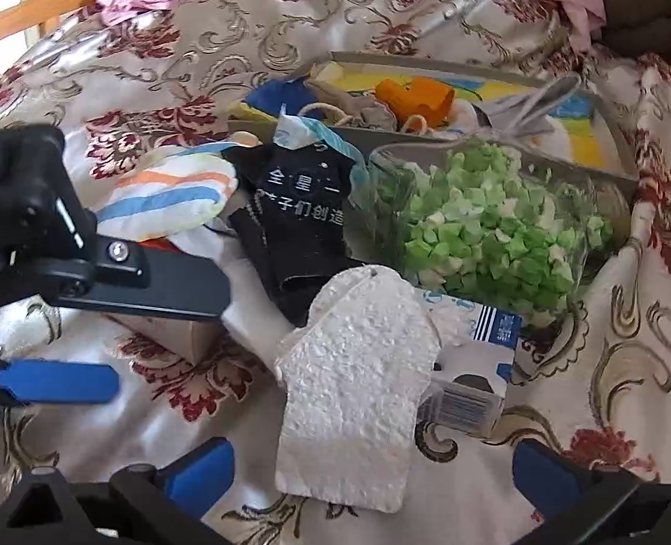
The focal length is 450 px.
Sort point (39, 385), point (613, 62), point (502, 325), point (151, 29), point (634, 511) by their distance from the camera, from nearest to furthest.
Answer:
point (634, 511) < point (39, 385) < point (502, 325) < point (613, 62) < point (151, 29)

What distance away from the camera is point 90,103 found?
42.2cm

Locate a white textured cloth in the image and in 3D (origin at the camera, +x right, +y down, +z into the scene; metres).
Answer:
(356, 391), at (0.008, 0.047, 0.172)

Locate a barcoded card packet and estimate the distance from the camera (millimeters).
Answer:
(463, 391), 181 millimeters

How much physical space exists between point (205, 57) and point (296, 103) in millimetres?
233

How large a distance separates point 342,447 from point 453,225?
0.133m

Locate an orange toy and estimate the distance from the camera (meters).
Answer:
[416, 95], 0.382 meters

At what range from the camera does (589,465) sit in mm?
167

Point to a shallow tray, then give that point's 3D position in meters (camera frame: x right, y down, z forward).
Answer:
[617, 127], at (0.282, -0.161, 0.376)

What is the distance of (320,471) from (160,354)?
0.114m

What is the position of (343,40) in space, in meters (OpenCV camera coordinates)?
(0.004, -0.334, 0.577)

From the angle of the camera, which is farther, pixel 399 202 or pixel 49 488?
pixel 399 202

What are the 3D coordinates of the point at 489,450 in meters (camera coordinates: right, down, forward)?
(0.070, 0.080, 0.182)

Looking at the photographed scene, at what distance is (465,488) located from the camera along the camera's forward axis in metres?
0.170

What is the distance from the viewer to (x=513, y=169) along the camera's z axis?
0.889 ft

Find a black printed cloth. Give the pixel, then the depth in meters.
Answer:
(302,212), 0.245 meters

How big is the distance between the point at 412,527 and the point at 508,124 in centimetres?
30.5

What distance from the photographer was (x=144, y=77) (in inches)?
20.46

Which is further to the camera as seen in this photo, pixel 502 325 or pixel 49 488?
pixel 502 325

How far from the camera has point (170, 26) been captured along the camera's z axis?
60.1cm

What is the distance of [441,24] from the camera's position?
568 millimetres

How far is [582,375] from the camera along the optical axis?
20.1 centimetres
